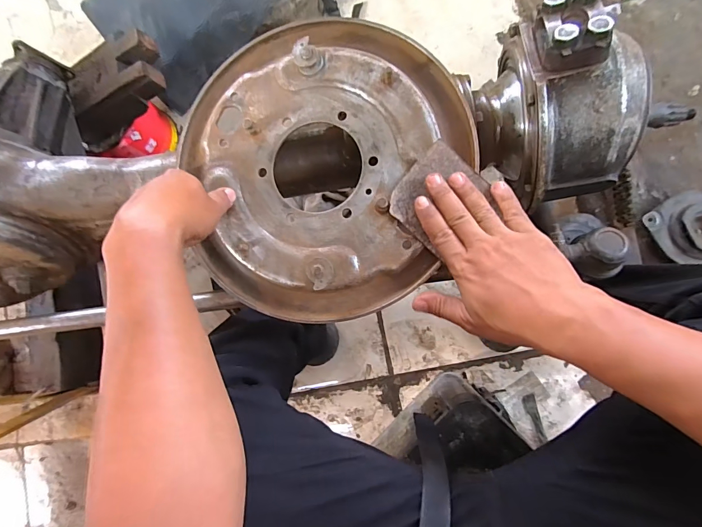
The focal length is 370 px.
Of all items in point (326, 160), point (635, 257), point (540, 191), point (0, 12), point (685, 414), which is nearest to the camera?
point (685, 414)

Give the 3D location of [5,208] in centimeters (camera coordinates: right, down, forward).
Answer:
(-38.1, -6.0, 40.6)

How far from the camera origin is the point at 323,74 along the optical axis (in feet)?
1.242

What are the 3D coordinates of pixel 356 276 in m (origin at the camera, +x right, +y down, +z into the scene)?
(0.005, 0.013, 0.362)

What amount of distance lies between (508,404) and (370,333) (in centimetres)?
27.8

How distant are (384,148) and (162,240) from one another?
0.722 ft

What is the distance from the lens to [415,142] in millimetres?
361

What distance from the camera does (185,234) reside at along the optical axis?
27.7cm

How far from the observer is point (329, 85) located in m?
0.378

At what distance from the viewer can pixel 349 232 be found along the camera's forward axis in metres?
0.367

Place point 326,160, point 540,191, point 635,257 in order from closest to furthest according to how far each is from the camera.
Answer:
point 540,191, point 326,160, point 635,257

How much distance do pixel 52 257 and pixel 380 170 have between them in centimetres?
42.5

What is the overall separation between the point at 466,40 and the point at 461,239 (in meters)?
0.596

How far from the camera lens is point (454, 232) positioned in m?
0.337

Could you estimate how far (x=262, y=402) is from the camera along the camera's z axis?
0.336m

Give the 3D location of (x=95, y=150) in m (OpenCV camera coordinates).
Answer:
(-0.461, -0.203, 0.667)

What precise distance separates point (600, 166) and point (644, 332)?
19.6 cm

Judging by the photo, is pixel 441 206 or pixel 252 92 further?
pixel 252 92

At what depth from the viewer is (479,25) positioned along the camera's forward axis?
735 millimetres

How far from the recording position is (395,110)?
0.367m

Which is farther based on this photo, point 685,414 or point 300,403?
point 300,403

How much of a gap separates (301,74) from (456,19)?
1.760 feet

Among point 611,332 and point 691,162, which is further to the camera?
point 691,162
